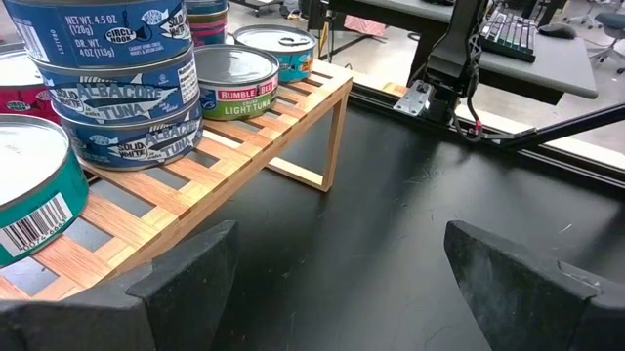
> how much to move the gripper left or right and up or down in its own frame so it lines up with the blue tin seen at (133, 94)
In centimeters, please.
left 10.7 centimeters and up 4.1 centimeters
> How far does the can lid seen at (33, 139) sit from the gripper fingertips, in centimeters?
about 16.7 centimeters
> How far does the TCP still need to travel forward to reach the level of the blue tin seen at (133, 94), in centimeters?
about 7.6 centimeters
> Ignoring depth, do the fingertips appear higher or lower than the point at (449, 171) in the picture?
lower
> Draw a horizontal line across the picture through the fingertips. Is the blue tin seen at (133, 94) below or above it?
above
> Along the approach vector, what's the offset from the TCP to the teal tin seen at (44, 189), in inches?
about 1.3 inches
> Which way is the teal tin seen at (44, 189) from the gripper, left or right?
left
